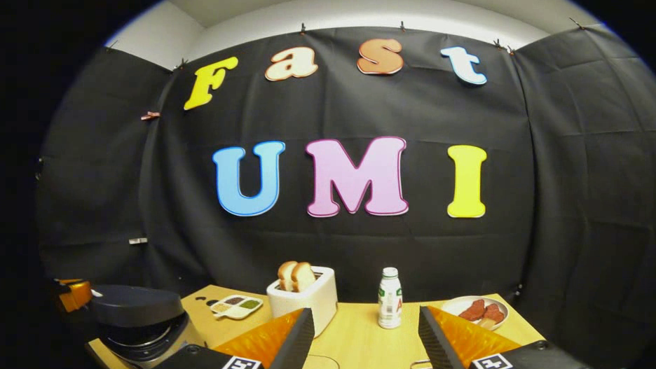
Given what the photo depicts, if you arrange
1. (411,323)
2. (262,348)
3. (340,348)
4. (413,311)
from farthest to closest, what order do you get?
(413,311) → (411,323) → (340,348) → (262,348)

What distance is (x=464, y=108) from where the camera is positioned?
2.518 ft

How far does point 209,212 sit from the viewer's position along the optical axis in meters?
0.85

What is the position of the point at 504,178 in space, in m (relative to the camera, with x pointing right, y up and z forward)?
(0.701, 0.050, 0.708)

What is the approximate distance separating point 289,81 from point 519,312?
157.5cm

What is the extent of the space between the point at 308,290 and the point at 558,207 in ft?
3.29

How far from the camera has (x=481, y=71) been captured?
776 millimetres

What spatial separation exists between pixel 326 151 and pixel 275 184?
0.24 m

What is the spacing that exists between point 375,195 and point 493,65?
3.315 ft

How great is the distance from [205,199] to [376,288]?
2.651 ft

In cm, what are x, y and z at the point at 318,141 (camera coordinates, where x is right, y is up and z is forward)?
(-3.8, 18.2, 83.4)

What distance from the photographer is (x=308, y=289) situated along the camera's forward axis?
1.606 feet

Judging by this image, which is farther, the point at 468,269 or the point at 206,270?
the point at 206,270

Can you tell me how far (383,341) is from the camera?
1.378 ft

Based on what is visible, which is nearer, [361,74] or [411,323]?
[411,323]

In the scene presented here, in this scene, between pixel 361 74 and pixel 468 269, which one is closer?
pixel 468 269

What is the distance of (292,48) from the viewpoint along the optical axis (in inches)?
35.76

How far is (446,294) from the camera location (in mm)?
693

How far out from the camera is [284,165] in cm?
84.2

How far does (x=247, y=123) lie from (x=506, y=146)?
108.5 cm

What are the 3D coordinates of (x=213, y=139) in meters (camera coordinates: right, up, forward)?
(-0.503, 0.231, 0.876)

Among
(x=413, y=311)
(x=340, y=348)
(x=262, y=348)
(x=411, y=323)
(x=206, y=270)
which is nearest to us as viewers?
(x=262, y=348)

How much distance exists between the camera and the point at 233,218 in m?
0.85
